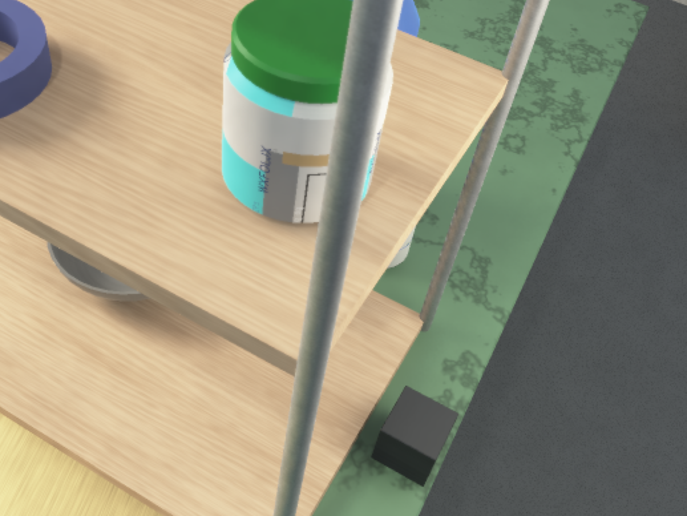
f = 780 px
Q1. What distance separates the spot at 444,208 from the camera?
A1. 88.1 centimeters.

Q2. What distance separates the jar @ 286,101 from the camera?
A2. 36.2 centimeters.

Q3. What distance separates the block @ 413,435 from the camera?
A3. 63.3 centimeters.

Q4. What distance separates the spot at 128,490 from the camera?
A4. 61.4 centimeters.

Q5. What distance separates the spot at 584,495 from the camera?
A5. 136.7 centimeters.

